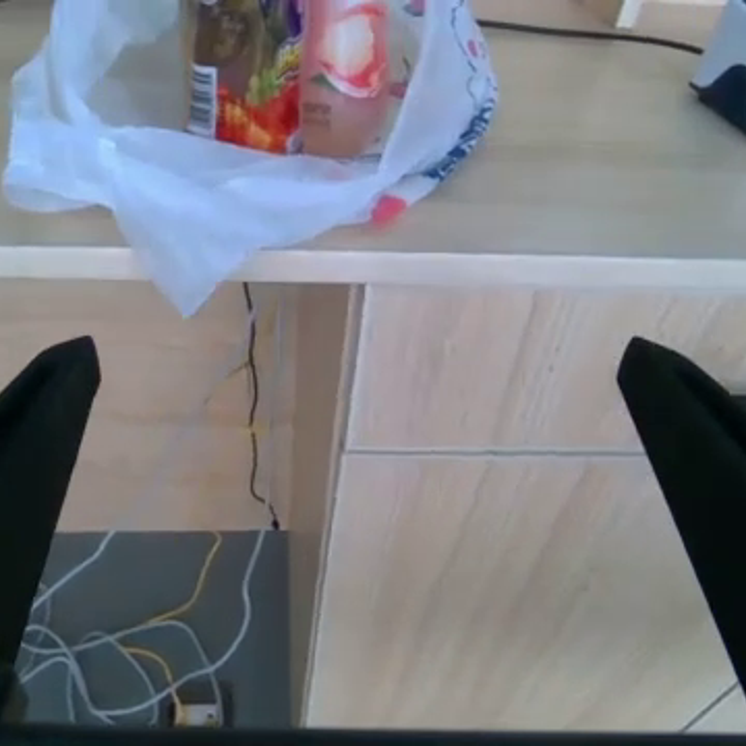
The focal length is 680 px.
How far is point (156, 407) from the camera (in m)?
1.017
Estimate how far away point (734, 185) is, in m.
0.403
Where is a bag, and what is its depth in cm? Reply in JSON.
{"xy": [191, 187], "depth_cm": 28.1}
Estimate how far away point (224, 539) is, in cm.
122.2
